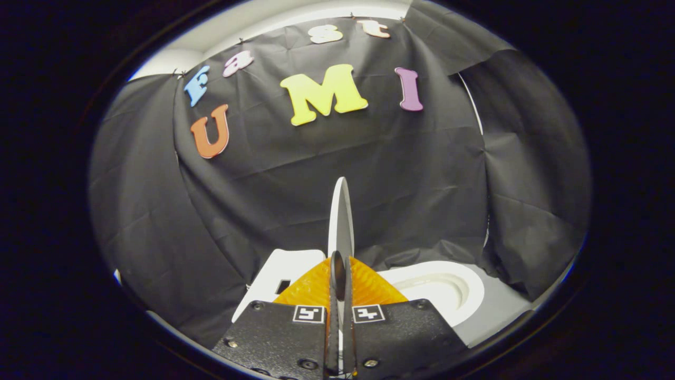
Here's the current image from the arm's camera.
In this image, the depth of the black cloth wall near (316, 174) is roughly 88.1 cm.
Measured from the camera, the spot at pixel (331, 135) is 79.7 cm away.
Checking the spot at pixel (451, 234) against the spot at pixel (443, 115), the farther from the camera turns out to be the spot at pixel (451, 234).
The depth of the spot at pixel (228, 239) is 93.7 cm.
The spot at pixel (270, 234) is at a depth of 102.0 cm.
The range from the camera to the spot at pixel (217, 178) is 81.1 cm.
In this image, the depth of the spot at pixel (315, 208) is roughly 96.5 cm.
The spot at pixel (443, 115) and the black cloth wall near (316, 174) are 82.7 cm apart.
